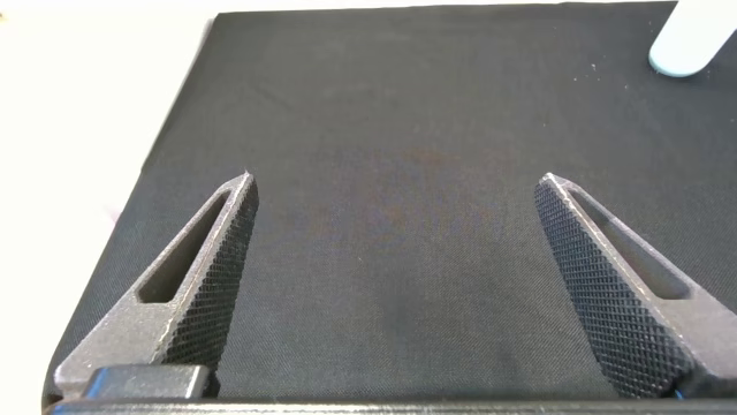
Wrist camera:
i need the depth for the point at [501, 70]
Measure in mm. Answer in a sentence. The depth is 494 millimeters.
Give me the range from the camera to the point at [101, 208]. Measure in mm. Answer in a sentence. It's about 379 millimeters away.
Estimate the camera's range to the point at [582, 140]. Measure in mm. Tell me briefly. 416 millimeters from the camera.
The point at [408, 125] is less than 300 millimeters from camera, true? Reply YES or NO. NO
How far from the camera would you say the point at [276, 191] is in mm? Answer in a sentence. I'd say 388 millimeters.
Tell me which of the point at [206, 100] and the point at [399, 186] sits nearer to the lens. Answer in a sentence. The point at [399, 186] is in front.
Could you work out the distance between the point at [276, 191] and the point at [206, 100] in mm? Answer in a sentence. They're about 184 millimeters apart.
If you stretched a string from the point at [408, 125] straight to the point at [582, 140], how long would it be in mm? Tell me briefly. Close to 196 millimeters.
